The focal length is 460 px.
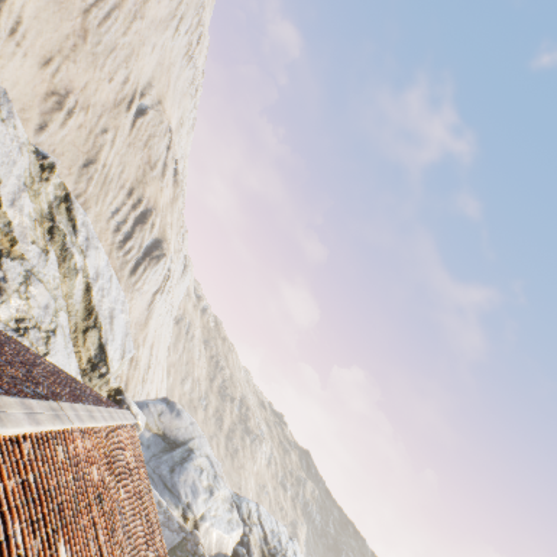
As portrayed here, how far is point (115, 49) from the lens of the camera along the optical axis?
160ft

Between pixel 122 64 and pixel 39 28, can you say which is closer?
pixel 39 28

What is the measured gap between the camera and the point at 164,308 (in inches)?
2125

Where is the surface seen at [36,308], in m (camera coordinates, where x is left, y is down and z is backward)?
(7.88, 1.14, -16.35)

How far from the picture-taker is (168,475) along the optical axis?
74.3 feet

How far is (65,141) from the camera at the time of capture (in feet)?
131

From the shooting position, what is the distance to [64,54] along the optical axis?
135 ft

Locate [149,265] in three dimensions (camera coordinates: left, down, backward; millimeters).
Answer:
(12532, -935, -48334)

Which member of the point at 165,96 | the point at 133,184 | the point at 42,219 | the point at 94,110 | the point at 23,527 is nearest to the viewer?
the point at 23,527

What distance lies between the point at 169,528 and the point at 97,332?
9196 mm

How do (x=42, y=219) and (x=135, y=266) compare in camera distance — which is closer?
(x=42, y=219)

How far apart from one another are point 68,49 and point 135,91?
1087 centimetres

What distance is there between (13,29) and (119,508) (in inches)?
1437

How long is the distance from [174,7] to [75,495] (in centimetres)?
6784

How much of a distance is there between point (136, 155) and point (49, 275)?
36.5 meters

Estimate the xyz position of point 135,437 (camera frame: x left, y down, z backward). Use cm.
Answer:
(412, 473, -1369)

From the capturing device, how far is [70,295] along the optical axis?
752 inches

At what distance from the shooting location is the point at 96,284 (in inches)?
807

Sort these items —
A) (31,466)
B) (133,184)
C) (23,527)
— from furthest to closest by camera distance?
1. (133,184)
2. (31,466)
3. (23,527)

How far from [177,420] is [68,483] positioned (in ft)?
71.9

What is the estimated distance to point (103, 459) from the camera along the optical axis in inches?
345

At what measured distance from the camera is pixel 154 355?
50408 mm

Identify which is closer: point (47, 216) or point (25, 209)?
point (25, 209)
